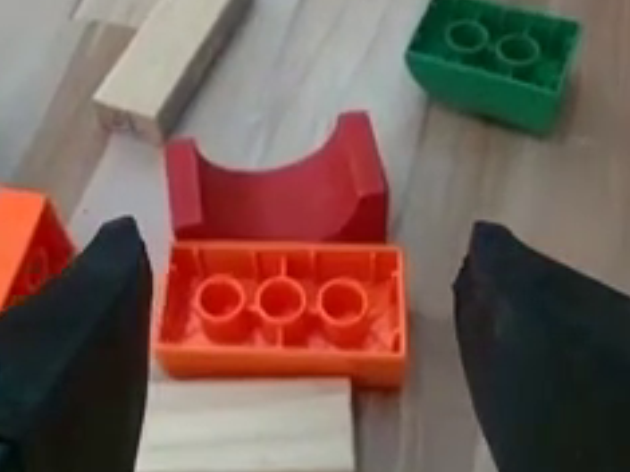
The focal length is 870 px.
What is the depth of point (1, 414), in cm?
6.2
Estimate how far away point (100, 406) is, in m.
0.077
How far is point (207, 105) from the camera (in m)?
0.296
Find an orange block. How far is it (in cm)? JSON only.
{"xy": [280, 309], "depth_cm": 23.1}
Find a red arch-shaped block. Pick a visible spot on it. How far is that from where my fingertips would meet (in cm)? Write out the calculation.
Where the fingertips would meet: pixel (300, 273), depth ≈ 11.0 cm
Red arch-shaped block: pixel (280, 191), depth ≈ 26.2 cm
Ahead = object depth - fingertip depth = 26.2 - 11.0 = 15.2 cm
Right of the fingertips ≈ 0.8 cm
Down from the fingertips ≈ 0.2 cm
Distance = sqrt(ahead^2 + right^2 + down^2) = sqrt(15.2^2 + 0.8^2 + 0.2^2) = 15.2 cm
